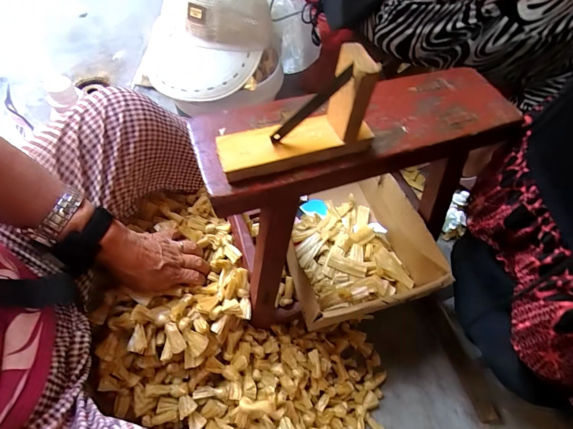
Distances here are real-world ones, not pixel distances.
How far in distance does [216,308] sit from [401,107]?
0.361 meters

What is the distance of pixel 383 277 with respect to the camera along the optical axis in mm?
533

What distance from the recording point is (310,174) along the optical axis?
12.34 inches

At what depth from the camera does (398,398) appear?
1.931ft

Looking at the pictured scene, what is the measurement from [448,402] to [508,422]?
10.2 cm

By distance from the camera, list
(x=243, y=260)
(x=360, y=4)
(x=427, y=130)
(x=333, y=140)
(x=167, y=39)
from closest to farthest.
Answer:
(x=333, y=140)
(x=427, y=130)
(x=243, y=260)
(x=360, y=4)
(x=167, y=39)

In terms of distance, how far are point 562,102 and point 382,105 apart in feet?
0.564

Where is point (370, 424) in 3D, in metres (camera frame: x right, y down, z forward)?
(0.147, 0.370, 0.549)

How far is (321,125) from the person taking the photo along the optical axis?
325 mm

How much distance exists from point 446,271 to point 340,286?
0.529ft

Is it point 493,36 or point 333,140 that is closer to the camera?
point 333,140

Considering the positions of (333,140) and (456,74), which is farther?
(456,74)

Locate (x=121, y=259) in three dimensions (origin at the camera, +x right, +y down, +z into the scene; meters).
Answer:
(-0.199, 0.054, 0.376)

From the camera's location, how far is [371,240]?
1.921 feet

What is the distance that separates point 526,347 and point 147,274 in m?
0.449

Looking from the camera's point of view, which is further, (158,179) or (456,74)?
(158,179)

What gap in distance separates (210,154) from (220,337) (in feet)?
0.917

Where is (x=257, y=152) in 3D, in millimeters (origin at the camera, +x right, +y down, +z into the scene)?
(-27, -60, 299)

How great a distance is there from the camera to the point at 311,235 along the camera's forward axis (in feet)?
1.884

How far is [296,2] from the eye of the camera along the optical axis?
73.8cm

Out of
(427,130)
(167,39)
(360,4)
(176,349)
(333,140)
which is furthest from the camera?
(167,39)

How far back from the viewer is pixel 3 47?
4.535 ft

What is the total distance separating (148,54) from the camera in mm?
895
